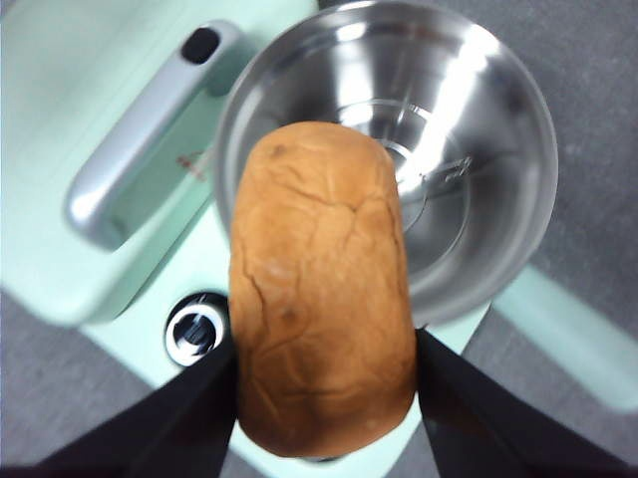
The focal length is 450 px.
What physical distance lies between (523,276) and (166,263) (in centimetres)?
20.7

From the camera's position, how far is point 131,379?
0.328 m

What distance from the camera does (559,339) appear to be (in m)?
0.211

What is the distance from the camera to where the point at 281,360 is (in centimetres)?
9.8

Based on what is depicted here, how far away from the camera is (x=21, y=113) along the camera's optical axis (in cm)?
27.3

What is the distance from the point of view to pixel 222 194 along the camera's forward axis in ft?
0.678

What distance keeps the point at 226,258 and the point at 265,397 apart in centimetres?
19.4

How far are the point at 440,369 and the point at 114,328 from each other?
0.796ft

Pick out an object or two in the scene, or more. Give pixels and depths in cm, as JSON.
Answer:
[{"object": "open steel pot", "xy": [478, 149], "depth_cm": 23.6}, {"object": "potato", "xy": [321, 289], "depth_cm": 10.1}]

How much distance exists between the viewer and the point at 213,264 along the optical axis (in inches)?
11.16

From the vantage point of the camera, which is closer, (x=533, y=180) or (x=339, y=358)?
(x=339, y=358)

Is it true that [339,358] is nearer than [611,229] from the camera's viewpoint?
Yes

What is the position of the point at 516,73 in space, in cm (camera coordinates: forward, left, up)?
(20.4, -8.6, 7.4)

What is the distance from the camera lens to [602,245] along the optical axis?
1.085ft

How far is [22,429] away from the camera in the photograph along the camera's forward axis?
325 millimetres

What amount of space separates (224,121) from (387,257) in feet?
0.437

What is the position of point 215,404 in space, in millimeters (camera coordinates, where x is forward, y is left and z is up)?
(97, 24, -36)

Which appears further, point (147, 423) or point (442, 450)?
point (442, 450)
